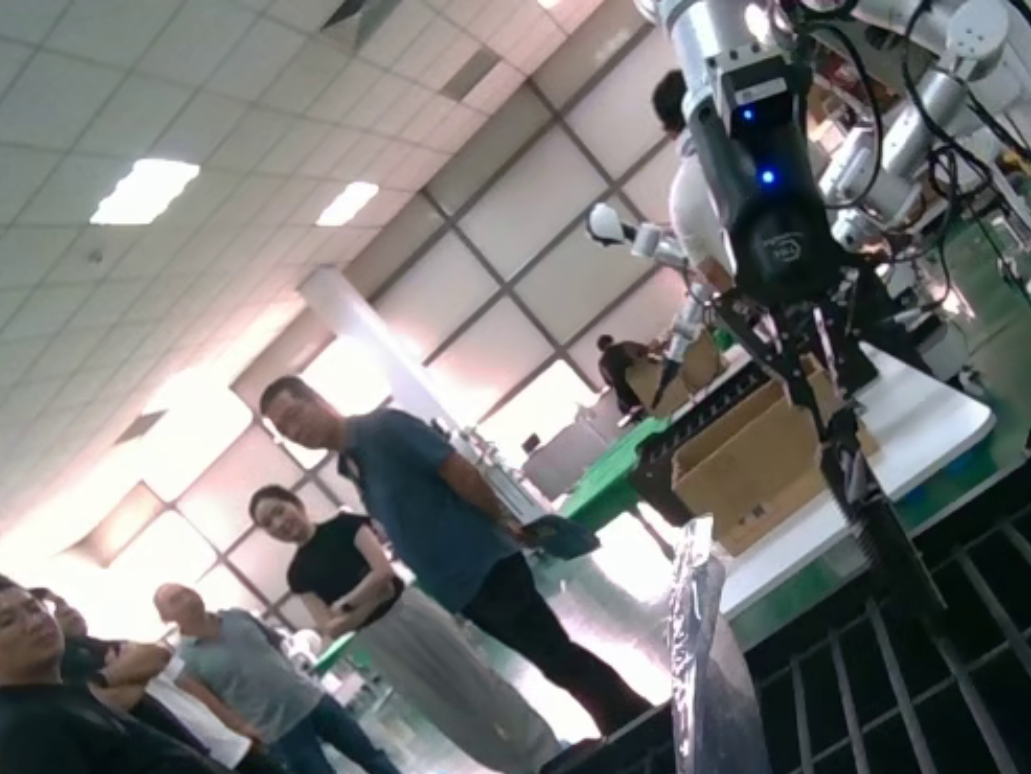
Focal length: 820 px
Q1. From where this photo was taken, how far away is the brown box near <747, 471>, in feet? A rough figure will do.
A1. 4 ft

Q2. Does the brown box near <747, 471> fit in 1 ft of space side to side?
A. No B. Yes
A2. B

